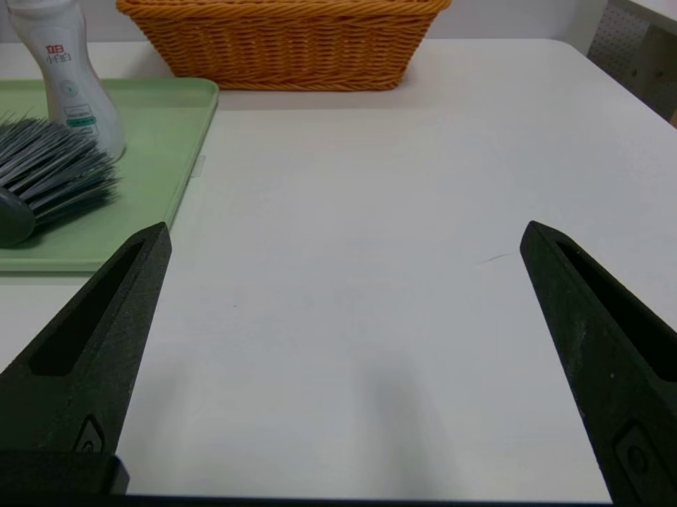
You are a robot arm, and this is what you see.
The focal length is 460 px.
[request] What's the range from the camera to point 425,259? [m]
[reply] about 0.274 m
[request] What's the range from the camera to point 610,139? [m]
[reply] about 0.393 m
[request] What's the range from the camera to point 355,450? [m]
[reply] about 0.186 m
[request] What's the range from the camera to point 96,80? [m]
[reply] about 0.309 m
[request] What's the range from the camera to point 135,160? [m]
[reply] about 0.343 m
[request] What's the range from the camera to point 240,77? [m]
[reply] about 0.443 m
